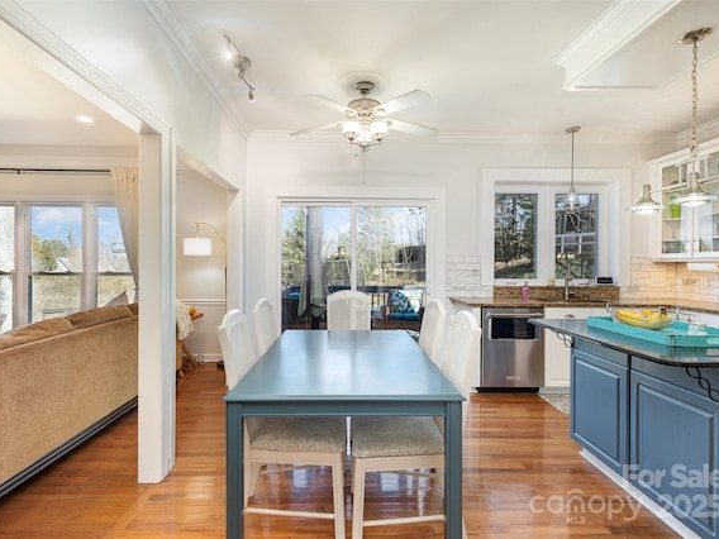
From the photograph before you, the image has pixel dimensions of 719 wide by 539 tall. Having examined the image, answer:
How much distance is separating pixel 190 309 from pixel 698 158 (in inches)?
177

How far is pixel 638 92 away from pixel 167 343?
398 cm

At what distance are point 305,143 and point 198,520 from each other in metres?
3.38

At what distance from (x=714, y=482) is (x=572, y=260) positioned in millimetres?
2902

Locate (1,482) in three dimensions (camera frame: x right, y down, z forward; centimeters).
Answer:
(-179, 107, 177)

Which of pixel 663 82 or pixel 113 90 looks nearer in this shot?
pixel 113 90

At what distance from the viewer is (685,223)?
365 centimetres

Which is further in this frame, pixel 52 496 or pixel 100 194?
pixel 100 194

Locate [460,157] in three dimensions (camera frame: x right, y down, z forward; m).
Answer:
(1.08, -1.22, 4.00)

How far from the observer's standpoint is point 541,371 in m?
3.60

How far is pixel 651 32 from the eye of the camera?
6.32 ft

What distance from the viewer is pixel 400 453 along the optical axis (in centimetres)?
156

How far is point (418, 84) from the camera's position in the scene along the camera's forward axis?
2.85 meters

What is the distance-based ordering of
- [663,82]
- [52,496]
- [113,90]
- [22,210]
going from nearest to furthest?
1. [113,90]
2. [52,496]
3. [663,82]
4. [22,210]

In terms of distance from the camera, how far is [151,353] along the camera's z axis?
6.62 feet

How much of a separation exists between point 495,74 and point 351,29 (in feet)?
3.90

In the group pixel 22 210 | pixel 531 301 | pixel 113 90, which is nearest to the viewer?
pixel 113 90

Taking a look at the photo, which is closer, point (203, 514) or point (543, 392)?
point (203, 514)

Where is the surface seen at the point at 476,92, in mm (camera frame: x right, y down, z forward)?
(955, -1451, 3029)

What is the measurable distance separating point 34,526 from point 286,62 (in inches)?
117

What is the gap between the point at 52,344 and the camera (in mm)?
2065

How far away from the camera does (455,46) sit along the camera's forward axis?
2.37m

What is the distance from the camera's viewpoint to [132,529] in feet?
5.50
